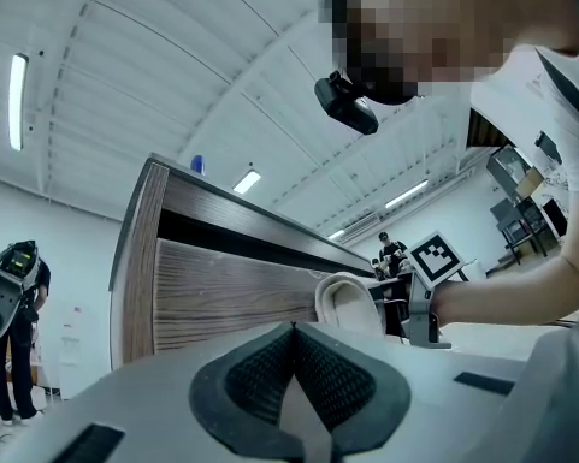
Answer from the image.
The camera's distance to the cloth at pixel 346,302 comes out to 24.7 cm.
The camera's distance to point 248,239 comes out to 23.0 cm.
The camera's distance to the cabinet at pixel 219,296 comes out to 15.1 cm.
